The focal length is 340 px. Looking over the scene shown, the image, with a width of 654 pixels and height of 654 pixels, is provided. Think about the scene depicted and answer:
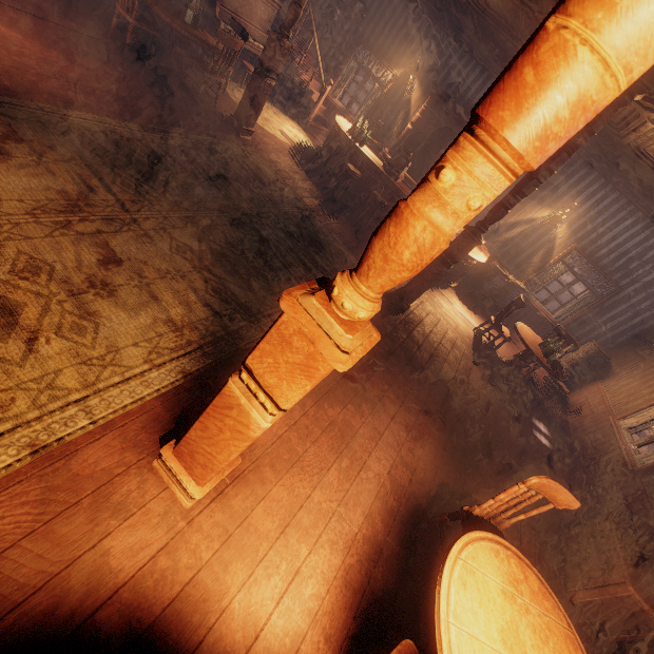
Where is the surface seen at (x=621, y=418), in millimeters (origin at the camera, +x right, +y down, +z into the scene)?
(5543, 1713, 6325)

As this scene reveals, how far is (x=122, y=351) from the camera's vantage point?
2460 mm

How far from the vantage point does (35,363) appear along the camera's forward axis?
82.5 inches

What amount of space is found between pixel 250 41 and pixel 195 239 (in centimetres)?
750

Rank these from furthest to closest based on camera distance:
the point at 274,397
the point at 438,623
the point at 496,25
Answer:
the point at 496,25, the point at 438,623, the point at 274,397

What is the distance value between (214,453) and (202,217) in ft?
10.1

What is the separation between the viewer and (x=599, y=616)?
368 cm

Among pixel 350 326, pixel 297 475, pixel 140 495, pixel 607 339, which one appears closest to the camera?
pixel 350 326

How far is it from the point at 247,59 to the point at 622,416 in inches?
471

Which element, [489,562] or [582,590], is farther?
[582,590]

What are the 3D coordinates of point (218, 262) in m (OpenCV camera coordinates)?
(-1.18, -0.71, 3.69)

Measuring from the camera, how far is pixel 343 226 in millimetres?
6709

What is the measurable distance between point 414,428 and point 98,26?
26.6 ft

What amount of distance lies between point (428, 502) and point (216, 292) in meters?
3.00

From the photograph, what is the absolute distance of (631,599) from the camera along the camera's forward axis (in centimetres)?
346

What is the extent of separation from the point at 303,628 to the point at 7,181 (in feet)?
13.0

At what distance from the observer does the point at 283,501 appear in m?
2.51

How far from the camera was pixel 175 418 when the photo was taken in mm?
2422

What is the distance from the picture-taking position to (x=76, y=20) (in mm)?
5360

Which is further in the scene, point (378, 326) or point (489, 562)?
point (378, 326)

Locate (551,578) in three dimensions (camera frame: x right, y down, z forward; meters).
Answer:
(2.52, 2.83, 3.79)

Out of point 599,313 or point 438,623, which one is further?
point 599,313

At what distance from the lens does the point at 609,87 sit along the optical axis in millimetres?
745
